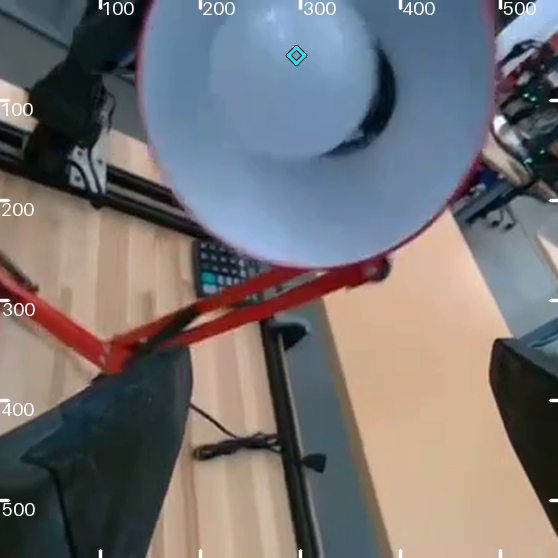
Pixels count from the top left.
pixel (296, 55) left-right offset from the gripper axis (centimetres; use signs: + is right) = -1.0
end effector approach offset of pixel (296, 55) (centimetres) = 9.3
